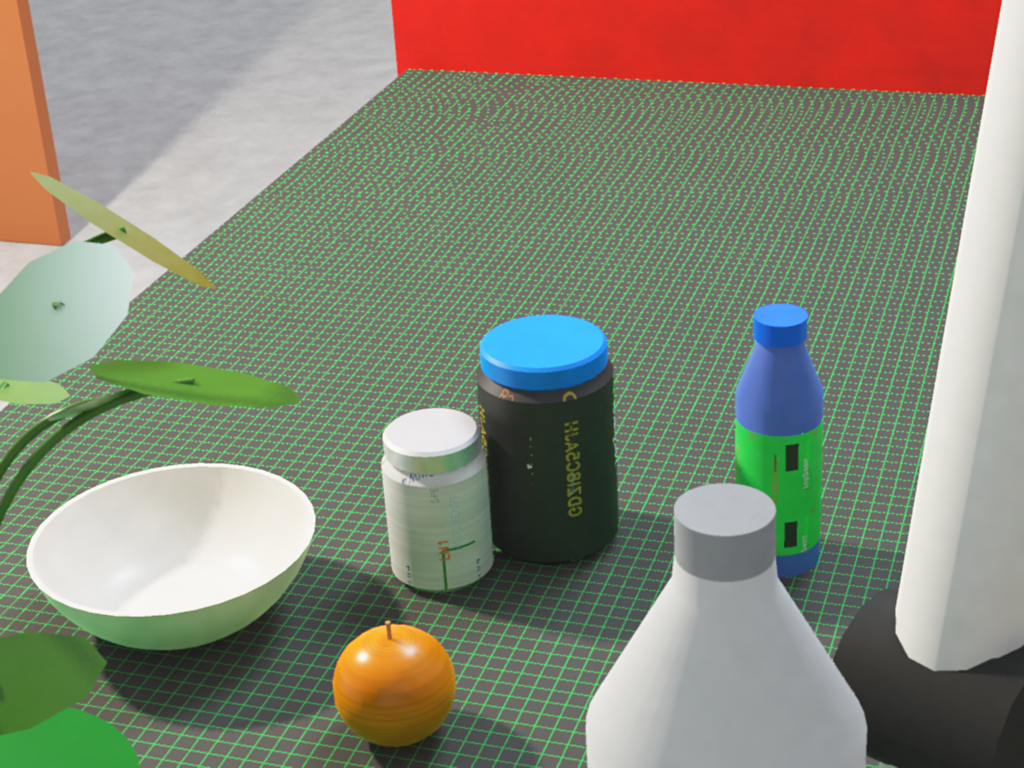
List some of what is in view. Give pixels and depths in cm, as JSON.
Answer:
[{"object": "bowl", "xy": [173, 553], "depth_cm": 110.3}]

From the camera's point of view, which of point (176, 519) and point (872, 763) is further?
point (176, 519)

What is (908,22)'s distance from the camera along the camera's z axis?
1.79 m

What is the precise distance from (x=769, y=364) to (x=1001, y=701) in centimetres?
32.1

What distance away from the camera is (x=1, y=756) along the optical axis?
0.76 meters

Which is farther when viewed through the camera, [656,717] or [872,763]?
[872,763]

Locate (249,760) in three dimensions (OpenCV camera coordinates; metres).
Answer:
(-0.136, 0.194, 0.938)

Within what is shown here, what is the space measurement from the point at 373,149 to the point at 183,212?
167.6 centimetres

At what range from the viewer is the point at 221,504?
43.72 inches

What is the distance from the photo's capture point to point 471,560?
1.06 metres

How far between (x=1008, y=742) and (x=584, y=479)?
37.5 centimetres

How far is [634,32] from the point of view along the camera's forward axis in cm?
188.9

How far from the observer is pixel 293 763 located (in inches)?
36.76

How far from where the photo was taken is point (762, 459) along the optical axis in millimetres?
1029

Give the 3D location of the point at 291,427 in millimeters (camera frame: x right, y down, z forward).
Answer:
(-153, 30, 1261)

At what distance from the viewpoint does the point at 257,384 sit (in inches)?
26.12

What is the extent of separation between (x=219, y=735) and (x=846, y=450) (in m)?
0.46

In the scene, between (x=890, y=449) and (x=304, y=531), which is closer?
(x=304, y=531)
